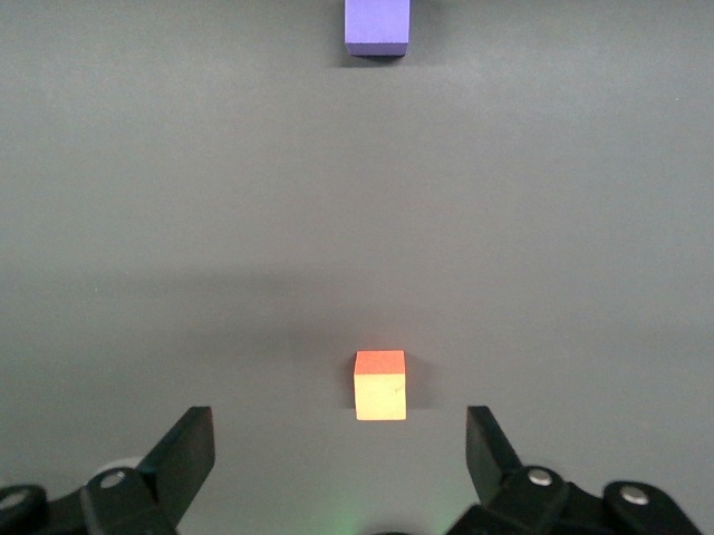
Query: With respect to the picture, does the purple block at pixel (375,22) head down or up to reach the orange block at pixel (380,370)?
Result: Down.
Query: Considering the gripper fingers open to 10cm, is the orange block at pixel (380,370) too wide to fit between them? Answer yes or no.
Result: No.
